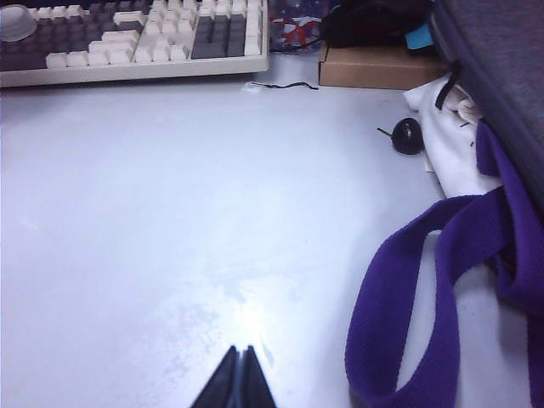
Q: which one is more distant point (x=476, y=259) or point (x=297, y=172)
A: Point (x=297, y=172)
